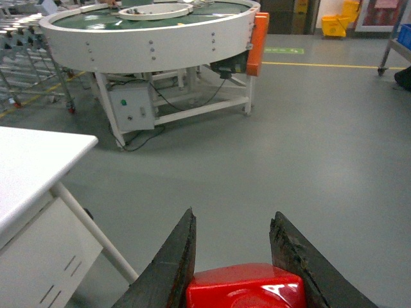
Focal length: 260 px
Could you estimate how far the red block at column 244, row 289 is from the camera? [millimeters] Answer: about 67 millimeters
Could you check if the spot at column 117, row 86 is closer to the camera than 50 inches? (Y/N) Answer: N
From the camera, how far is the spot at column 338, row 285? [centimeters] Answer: about 6.5 centimeters
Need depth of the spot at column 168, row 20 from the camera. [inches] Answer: about 73.0 inches
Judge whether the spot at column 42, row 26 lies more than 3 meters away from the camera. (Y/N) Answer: N
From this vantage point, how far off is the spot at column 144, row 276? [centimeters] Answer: about 6.7 centimeters
